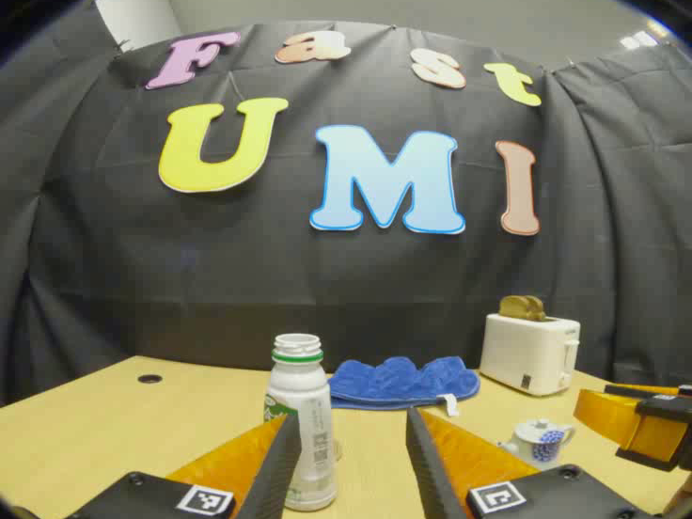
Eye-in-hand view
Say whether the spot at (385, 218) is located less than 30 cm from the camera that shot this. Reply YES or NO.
NO.

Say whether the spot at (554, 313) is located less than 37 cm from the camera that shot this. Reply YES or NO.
NO.

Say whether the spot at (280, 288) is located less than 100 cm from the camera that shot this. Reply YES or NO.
YES.

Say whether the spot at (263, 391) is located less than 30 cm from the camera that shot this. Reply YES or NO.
NO.

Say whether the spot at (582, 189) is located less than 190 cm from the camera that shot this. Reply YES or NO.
YES.

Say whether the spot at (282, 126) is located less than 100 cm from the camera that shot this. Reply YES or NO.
YES.

